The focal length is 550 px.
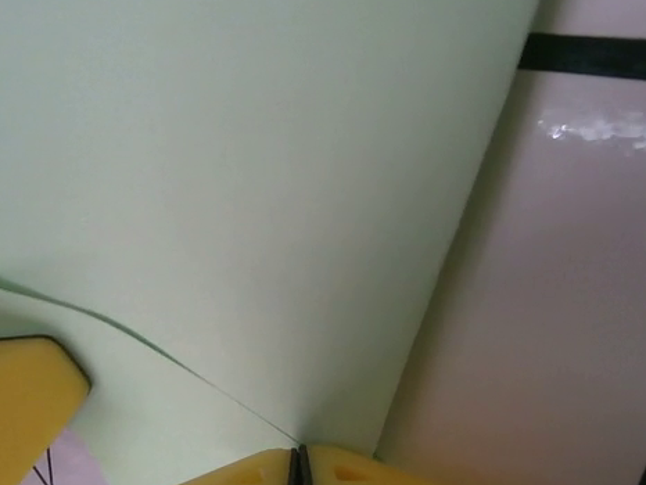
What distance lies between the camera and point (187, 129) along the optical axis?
8.4cm

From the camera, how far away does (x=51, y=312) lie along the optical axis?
10.8cm

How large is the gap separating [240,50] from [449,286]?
0.146ft

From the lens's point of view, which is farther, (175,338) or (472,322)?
(175,338)

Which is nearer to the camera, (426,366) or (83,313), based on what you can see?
(426,366)

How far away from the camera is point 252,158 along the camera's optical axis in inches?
3.16

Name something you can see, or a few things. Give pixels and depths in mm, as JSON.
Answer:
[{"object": "paper plane", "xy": [218, 155], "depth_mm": 83}]

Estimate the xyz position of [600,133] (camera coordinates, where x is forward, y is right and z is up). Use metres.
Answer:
(0.063, 0.031, 0.012)

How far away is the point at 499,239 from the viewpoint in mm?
73

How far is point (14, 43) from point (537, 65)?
0.084 m

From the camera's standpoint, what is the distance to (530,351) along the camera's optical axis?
0.239ft

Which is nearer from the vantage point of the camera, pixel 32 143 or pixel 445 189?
pixel 445 189

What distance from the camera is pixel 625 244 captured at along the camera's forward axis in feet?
0.208

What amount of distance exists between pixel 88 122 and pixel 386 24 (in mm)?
54

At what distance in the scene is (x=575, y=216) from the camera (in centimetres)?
6.6

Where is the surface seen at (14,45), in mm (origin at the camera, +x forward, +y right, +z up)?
(93, -54, 34)

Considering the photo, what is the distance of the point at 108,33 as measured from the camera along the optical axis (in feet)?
0.280

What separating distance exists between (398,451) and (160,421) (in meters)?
0.052
